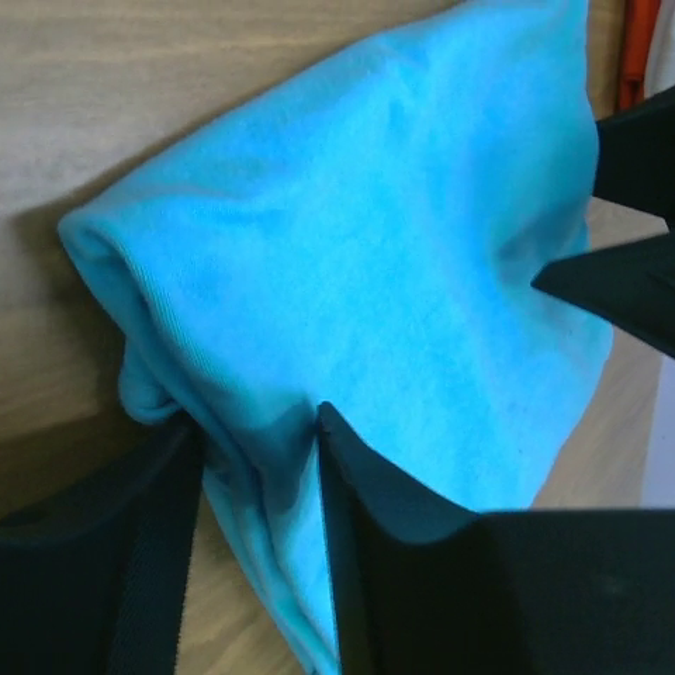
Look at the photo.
Looking down the gripper's axis, how far ahead of the tips is the cloth @ (x=341, y=245)?
Options: 4.2 centimeters | 6.0 centimeters
4.2 centimeters
What is the lateral distance, with direction, from the gripper tips to the cloth @ (x=341, y=245)?
Options: left 2.4 centimeters | right 2.4 centimeters
right 2.4 centimeters
